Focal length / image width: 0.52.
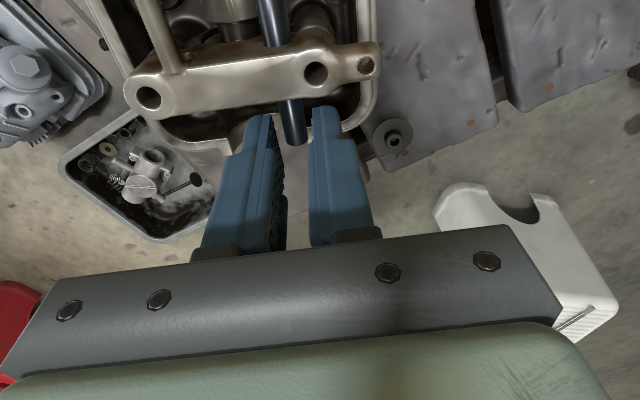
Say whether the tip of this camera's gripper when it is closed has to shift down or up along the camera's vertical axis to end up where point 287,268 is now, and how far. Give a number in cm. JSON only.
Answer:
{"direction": "down", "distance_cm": 4.0}

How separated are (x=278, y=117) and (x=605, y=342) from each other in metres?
1.135

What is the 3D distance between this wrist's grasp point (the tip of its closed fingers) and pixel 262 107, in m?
0.048

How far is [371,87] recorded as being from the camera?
15.5 centimetres

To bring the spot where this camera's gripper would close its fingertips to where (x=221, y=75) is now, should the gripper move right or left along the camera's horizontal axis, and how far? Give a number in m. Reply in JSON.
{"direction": "left", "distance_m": 0.023}

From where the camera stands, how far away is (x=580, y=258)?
0.456 meters

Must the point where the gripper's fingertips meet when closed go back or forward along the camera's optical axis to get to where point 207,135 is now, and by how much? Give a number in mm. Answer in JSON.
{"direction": "forward", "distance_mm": 22}

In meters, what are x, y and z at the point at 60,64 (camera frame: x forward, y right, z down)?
(0.351, -0.267, -0.139)

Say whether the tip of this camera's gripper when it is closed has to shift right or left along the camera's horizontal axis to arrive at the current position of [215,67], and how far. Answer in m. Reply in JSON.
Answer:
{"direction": "left", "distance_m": 0.024}

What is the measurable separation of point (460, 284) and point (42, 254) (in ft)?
2.384

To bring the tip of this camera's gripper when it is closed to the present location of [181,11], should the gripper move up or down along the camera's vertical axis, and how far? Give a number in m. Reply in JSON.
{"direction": "up", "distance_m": 0.059}

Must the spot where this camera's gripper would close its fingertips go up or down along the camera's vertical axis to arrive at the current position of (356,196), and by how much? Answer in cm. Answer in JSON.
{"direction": "down", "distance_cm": 2.6}

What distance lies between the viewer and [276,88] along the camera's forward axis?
0.117m

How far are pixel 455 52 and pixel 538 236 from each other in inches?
14.47

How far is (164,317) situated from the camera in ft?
0.201

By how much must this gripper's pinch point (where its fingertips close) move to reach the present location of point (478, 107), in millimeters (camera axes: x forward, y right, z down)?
(82, 118, -36)

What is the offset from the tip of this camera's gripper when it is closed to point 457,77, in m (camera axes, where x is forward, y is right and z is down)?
(0.067, 0.098, -0.051)

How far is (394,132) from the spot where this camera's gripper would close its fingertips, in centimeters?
9.3

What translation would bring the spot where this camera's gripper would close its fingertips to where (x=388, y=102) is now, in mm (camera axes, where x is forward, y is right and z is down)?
(76, 56, -38)

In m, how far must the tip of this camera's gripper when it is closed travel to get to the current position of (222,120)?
0.056
